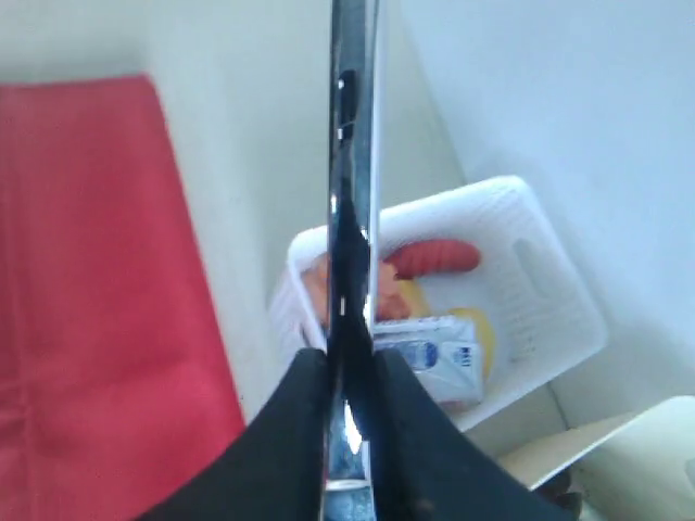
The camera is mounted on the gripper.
More than 0.6 metres between the camera and the spot at (422,355)? Answer yes or no. no
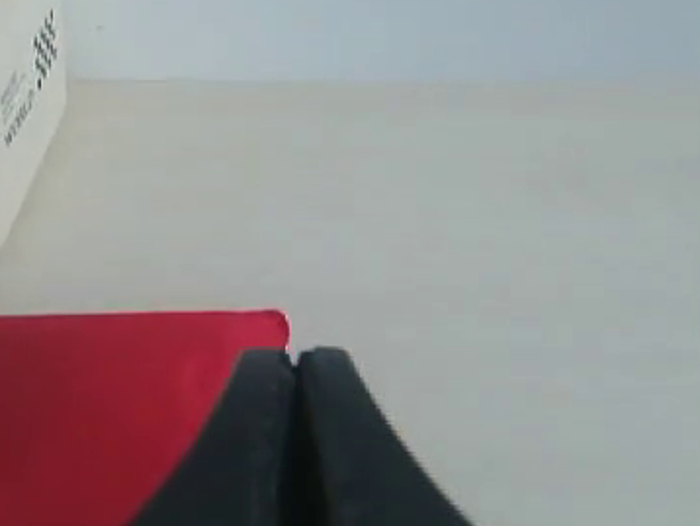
More than 0.87 metres between the camera and the spot at (503,128)? Answer yes or no. no
